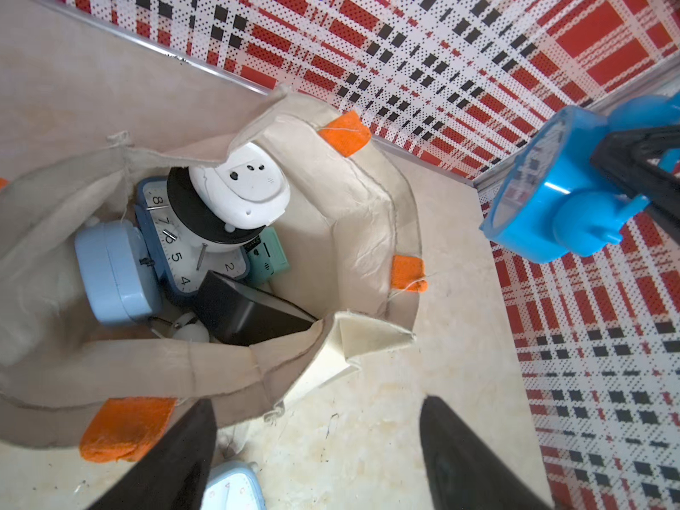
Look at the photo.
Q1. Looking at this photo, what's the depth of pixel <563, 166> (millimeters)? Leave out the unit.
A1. 185

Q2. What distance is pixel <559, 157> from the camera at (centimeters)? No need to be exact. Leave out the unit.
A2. 19

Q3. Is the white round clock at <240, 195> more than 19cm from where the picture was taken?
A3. yes

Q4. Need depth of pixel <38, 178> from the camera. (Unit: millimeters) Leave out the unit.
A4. 146

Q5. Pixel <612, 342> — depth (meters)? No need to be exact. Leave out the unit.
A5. 0.62

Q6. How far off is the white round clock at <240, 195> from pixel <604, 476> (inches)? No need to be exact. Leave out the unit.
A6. 32

